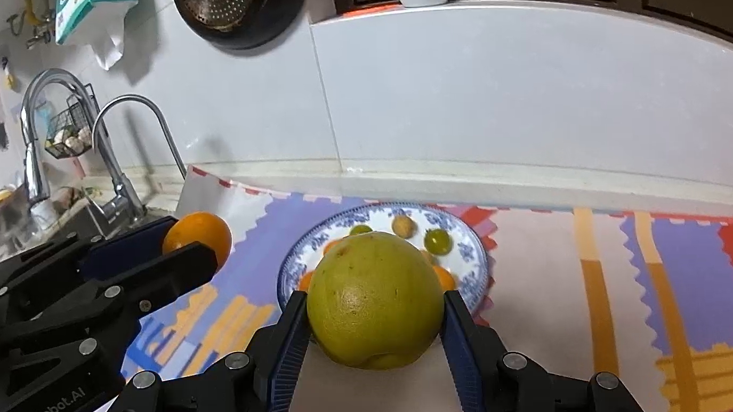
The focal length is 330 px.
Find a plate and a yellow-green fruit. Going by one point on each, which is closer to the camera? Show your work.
Plate: pixel (466, 260), depth ~ 32.1 cm
Yellow-green fruit: pixel (375, 293), depth ~ 9.4 cm
Comparison: 9.4 < 32.1
Closer: yellow-green fruit
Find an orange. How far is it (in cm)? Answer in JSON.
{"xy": [206, 228], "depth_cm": 13.5}
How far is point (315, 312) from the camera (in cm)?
10.0
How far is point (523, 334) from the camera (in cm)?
24.8
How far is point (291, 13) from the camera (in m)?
0.324
